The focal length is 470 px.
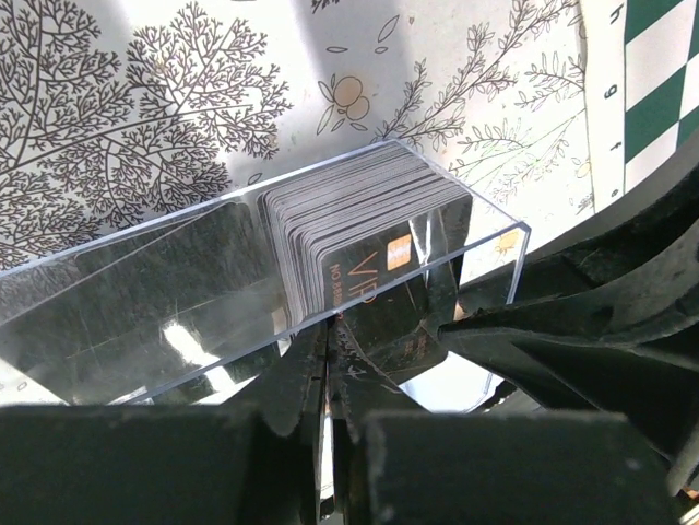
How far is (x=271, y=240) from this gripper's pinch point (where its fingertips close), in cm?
3.3

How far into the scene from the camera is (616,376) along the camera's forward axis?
127mm

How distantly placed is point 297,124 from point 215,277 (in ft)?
0.183

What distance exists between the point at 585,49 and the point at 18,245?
0.212 meters

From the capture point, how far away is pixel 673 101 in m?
0.240

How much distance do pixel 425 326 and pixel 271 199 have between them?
0.070 metres

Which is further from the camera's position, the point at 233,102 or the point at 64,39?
the point at 233,102

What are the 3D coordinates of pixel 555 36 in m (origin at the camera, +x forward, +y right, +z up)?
(0.179, 0.077, 0.085)

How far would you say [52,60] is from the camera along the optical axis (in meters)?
0.108

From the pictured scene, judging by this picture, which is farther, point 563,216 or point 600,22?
point 563,216

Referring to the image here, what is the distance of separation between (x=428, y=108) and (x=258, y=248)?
7.9 centimetres

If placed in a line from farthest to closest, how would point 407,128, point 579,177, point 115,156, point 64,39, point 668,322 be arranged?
point 579,177 → point 407,128 → point 115,156 → point 64,39 → point 668,322

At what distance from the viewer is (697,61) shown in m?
0.230

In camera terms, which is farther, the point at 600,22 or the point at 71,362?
the point at 600,22

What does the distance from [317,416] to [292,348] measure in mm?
36

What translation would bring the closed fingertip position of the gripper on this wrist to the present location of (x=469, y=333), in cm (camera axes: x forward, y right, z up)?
(0.5, 4.6, -0.3)

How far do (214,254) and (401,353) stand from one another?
0.247ft

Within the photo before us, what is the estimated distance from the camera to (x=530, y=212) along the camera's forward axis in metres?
0.241

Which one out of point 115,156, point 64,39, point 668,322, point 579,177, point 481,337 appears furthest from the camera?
point 579,177

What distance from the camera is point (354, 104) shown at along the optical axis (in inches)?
6.09

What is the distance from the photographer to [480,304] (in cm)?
17.1

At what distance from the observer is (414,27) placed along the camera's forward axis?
0.149m

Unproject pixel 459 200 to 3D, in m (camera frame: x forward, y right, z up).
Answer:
(0.141, 0.033, 0.018)

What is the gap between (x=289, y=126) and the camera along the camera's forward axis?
0.487 feet

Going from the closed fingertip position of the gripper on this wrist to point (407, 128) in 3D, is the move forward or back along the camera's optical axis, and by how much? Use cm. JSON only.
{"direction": "forward", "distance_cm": 2.3}

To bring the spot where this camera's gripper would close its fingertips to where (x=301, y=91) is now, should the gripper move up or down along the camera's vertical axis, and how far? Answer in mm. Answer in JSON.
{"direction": "up", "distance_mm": 72}

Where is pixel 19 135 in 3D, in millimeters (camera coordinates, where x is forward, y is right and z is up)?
(114, -83, 32)
